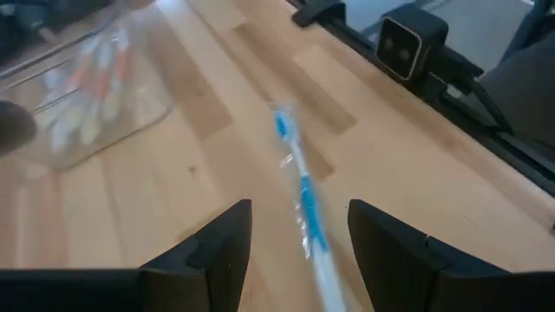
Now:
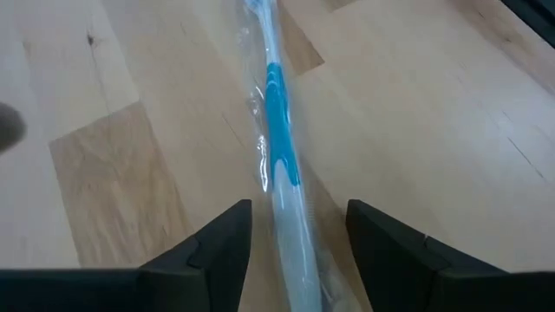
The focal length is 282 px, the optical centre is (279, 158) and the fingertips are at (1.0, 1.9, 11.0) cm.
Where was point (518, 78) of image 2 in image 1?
[462, 170]
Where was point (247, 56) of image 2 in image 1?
[288, 176]
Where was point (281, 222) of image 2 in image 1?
[320, 278]
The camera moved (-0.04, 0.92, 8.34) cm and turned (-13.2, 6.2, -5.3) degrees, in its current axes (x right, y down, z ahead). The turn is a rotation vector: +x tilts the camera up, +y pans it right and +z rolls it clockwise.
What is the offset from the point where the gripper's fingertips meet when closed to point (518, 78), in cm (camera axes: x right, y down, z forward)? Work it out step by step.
In image 1: (462, 170)
Lens distortion: small
Without the rotation = (462, 170) rotated by (13.2, -6.2, 5.3) degrees = (424, 121)
Disparity in x = 424 − 518 = -94 px
Pixels from centre = 424 − 279 = 145 px
Depth = (focal length × move right − pixels from centre × move ahead) / disparity = (282 × (-0.04) − 145 × 8.34) / (-94) = (-11.28 − 1209.3) / (-94) = -1220.58 / (-94) = 13.0 cm
Right of the camera ≈ 11.2 cm
Down from the camera ≈ -3.8 cm
From the fingertips = (right, down, depth) − fingertips = (11.2, -3.8, 13.0) − (1.0, 1.9, 11.0) = (10.2, -5.7, 2.0) cm
Between the fingers? no
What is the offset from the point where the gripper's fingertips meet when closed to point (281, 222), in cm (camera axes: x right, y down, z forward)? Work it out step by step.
In image 1: (320, 278)
Lens distortion: small, but the point shifts too little to triangulate reliably
Depth by eye ≈ 11.1 cm
Right of the camera = (x − centre x) × depth / focal length = (281 − 279) × 11.1 / 282 = 0.1 cm
Down from the camera = (y − centre y) × depth / focal length = (222 − 158) × 11.1 / 282 = 2.5 cm
From the fingertips = (right, down, depth) − fingertips = (0.1, 2.5, 11.1) − (1.0, 1.9, 11.0) = (-0.9, 0.6, 0.1) cm
Between the fingers? yes
